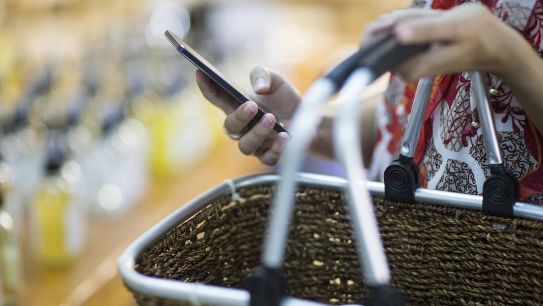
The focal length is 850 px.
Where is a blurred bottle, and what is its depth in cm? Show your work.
Pixel: (57, 211)
Edge pixels: (56, 131), (58, 267)
Apparent span = √((58 - 56)² + (267 - 131)²) = 136 px
True span ≈ 20.7 cm
Distance from the camera = focal length × true span / apparent span = 850 × 20.7 / 136 = 129.4 cm
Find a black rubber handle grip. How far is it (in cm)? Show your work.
Pixel: (375, 57)
Edge pixels: (324, 76), (428, 44)
Apparent span = √((428 - 324)² + (76 - 44)²) = 109 px
True span ≈ 8.4 cm
Distance from the camera = focal length × true span / apparent span = 850 × 8.4 / 109 = 65.5 cm
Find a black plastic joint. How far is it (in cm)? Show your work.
Pixel: (500, 191)
Edge pixels: (499, 215), (501, 164)
Apparent span = √((501 - 499)² + (215 - 164)²) = 51 px
True span ≈ 4.9 cm
Distance from the camera = focal length × true span / apparent span = 850 × 4.9 / 51 = 81.7 cm
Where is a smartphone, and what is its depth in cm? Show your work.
Pixel: (214, 74)
Edge pixels: (165, 32), (286, 131)
Apparent span = √((286 - 165)² + (131 - 32)²) = 156 px
True span ≈ 15.0 cm
Distance from the camera = focal length × true span / apparent span = 850 × 15.0 / 156 = 81.7 cm
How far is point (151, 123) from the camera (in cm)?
174.9
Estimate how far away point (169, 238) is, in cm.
82.5
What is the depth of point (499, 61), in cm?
70.7
